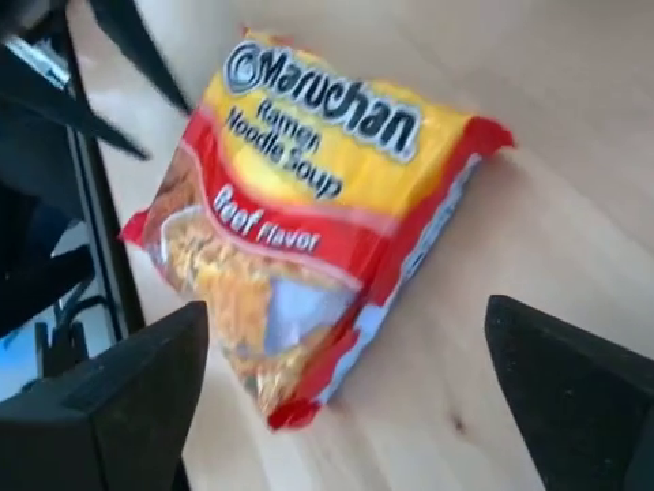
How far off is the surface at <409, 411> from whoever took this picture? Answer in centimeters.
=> I'd estimate 13.3 cm.
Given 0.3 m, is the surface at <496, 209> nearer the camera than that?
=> yes
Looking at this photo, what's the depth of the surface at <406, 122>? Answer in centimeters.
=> It's roughly 12.5 cm from the lens.
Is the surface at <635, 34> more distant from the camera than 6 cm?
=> yes
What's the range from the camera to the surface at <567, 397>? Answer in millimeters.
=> Close to 81 mm.
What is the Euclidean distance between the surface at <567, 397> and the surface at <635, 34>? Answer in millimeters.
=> I'd say 96 mm.
